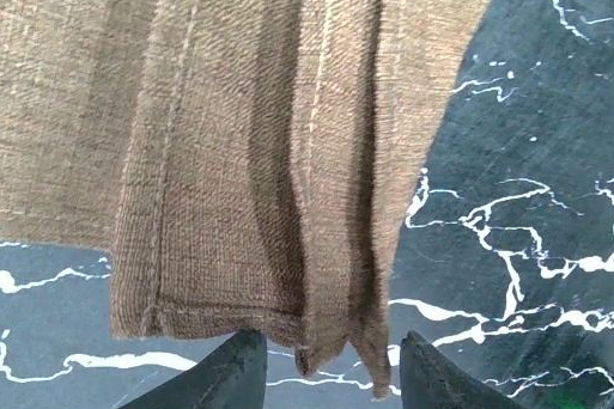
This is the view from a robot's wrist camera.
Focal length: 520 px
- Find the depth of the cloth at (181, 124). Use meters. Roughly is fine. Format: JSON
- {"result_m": 0.12}
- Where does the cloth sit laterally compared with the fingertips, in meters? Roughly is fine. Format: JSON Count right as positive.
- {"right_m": -0.04}
